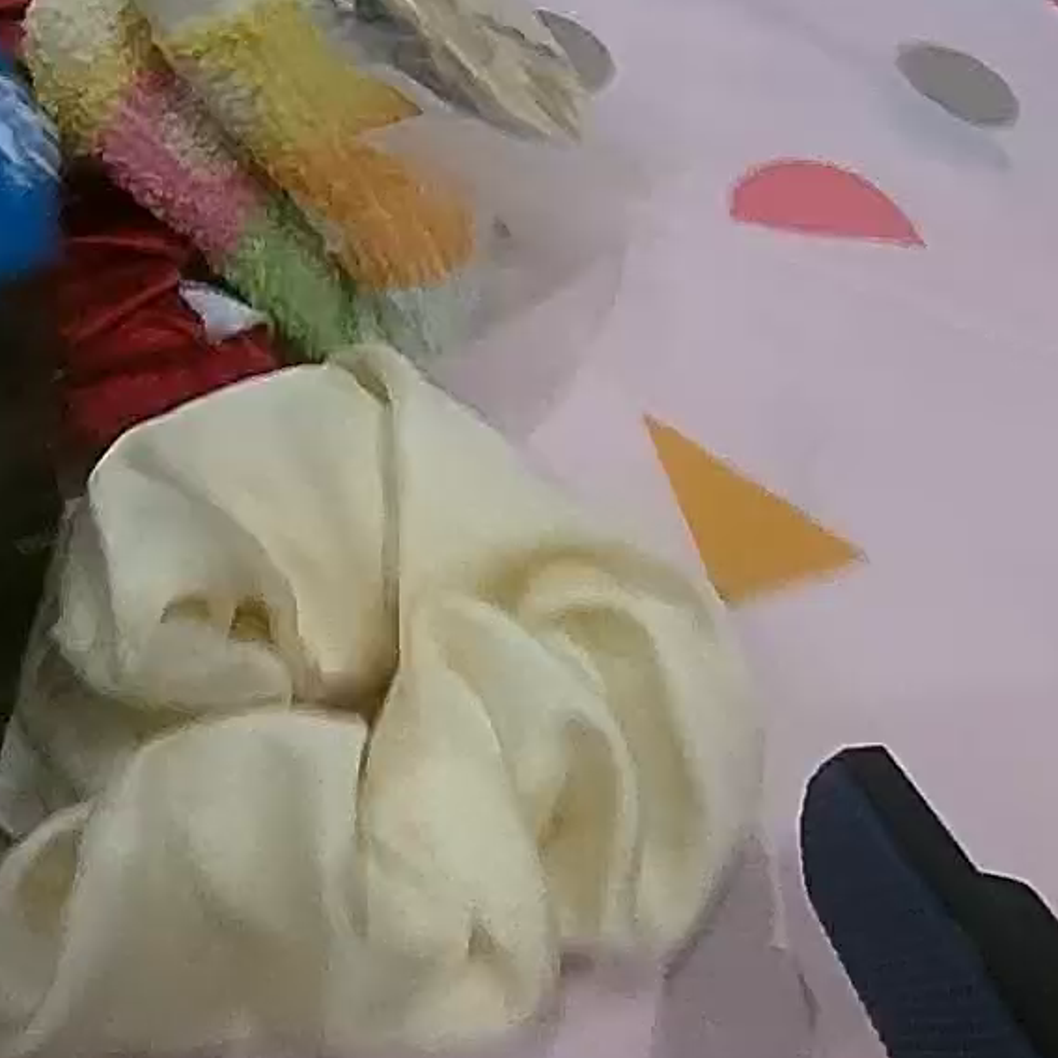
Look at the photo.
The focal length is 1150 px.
### Which side of the image centre has room free of the cream scrunchie seen at (370,737), right or left?
right

### If the cream scrunchie seen at (370,737) were pushed to the left in the image, would it end up nearer the photo's centre?
no

